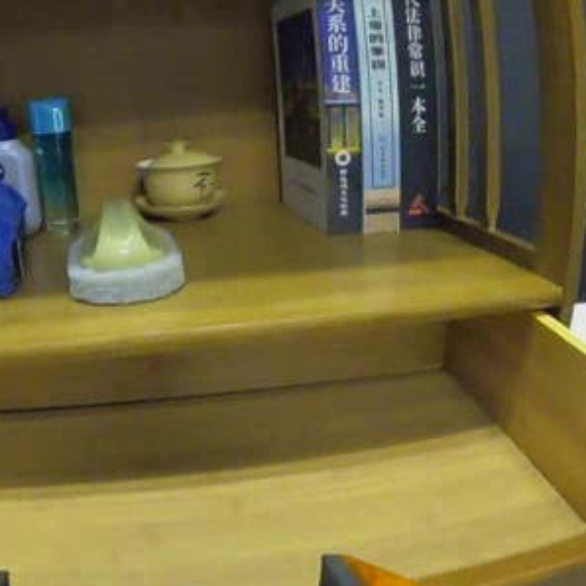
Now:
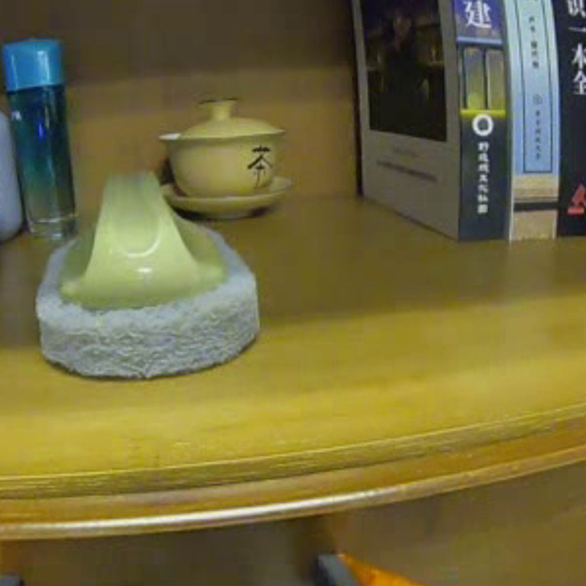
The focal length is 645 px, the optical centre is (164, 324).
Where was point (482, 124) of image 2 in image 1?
[342, 158]
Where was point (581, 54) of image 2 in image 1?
[419, 103]
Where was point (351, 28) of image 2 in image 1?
[273, 81]
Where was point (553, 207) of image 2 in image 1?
[396, 210]
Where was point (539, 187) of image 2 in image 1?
[384, 197]
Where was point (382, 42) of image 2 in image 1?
[292, 95]
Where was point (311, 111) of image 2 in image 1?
[244, 143]
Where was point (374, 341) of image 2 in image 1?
[244, 287]
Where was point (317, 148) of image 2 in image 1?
[249, 169]
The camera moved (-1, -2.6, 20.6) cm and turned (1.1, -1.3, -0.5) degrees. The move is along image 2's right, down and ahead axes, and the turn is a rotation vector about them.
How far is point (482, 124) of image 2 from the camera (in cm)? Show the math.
In image 1: (342, 158)
Lens distortion: too large to triangulate
Estimated depth ≈ 30.3 cm
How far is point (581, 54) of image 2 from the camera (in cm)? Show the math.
In image 1: (419, 103)
Lens distortion: too large to triangulate
Estimated depth ≈ 28.0 cm
